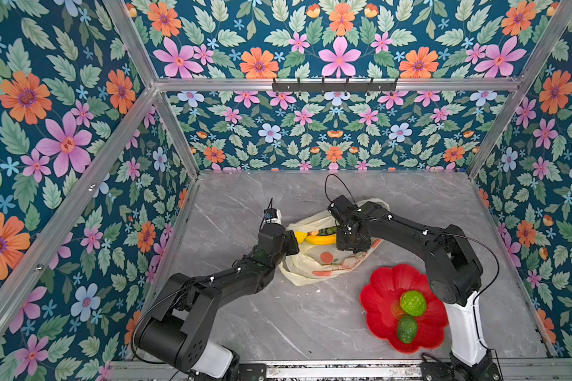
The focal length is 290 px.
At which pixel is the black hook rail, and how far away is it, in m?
(372, 86), 0.933 m
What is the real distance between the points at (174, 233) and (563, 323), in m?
1.284
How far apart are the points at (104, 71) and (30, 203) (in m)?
0.397
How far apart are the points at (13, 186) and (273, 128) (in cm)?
73.1
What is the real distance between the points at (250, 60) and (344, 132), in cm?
41.7
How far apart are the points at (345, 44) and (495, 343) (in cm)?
96.5
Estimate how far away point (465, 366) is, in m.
0.649
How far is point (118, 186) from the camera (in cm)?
82.7
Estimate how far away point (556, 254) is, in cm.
85.1
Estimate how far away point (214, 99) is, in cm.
100.4
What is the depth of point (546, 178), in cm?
87.9
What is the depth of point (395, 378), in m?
0.767
